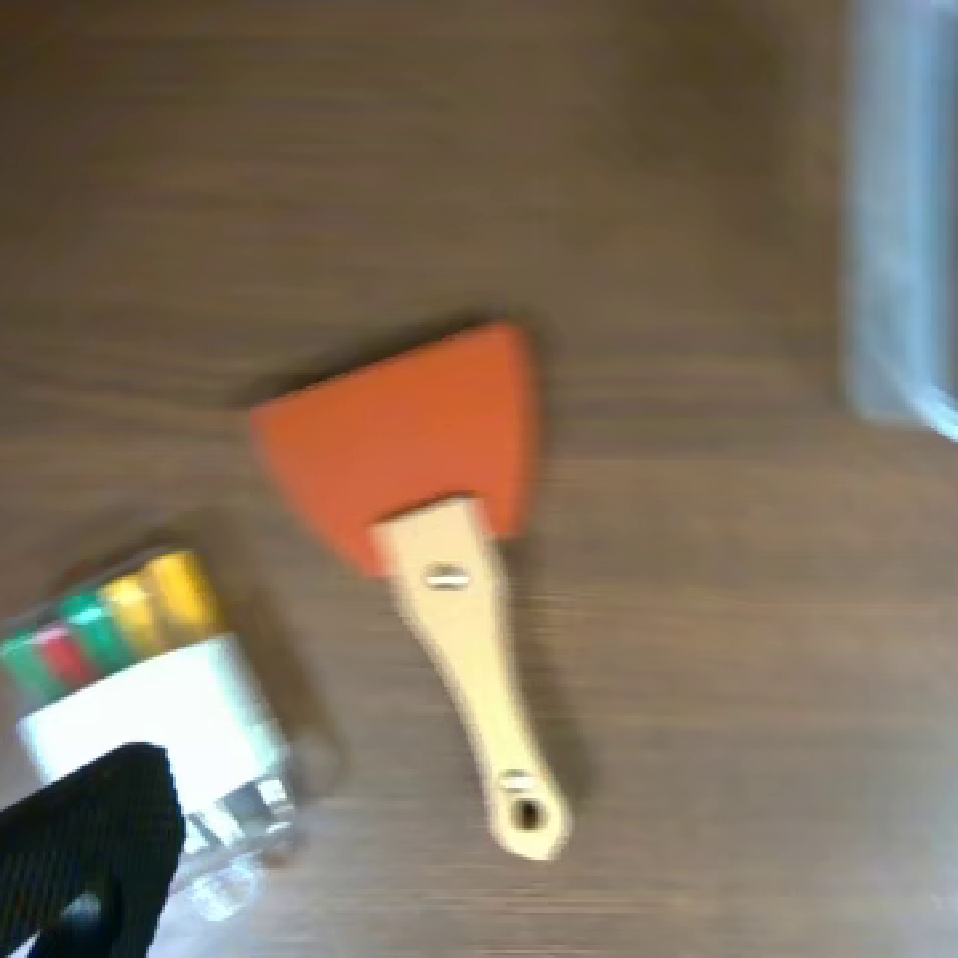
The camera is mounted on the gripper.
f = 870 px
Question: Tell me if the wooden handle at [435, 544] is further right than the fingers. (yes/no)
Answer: No

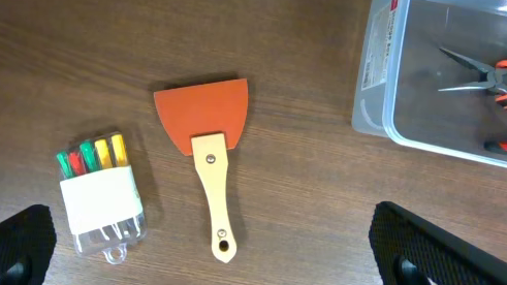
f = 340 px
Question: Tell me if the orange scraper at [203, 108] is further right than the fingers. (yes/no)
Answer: No

